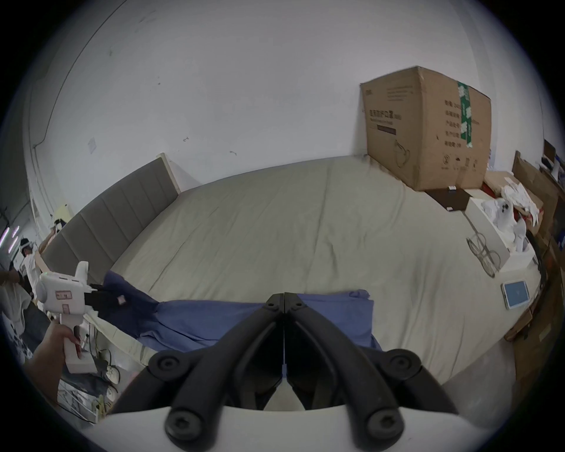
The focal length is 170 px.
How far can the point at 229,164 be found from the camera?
44.55 inches

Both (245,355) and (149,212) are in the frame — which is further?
(149,212)

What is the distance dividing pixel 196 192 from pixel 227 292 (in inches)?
38.98

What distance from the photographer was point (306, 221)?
511 millimetres

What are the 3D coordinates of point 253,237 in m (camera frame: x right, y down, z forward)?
(-0.086, 0.035, 0.498)

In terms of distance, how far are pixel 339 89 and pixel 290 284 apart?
43.92 inches

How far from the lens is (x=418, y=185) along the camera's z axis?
0.515m

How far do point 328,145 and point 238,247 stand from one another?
2.996 ft

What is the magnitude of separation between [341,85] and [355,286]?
1.114 meters

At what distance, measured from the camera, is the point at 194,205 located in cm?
87.2

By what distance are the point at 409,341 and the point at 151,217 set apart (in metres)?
1.358

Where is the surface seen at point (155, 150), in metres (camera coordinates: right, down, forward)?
(-1.067, -0.637, 1.044)

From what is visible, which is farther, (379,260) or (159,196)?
(159,196)

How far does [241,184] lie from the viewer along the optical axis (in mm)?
947

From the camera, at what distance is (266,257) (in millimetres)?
423

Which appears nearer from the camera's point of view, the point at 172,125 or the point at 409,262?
the point at 409,262

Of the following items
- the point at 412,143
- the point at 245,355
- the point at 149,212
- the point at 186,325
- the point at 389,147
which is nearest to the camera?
the point at 245,355

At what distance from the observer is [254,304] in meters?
0.304

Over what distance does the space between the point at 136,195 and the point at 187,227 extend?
580 millimetres

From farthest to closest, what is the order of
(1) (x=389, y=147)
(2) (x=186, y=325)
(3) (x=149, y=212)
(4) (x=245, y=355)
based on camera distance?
(3) (x=149, y=212)
(1) (x=389, y=147)
(2) (x=186, y=325)
(4) (x=245, y=355)

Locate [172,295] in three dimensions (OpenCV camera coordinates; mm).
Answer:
(-302, 191, 371)

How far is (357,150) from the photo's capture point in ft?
3.298

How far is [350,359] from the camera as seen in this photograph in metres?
0.046
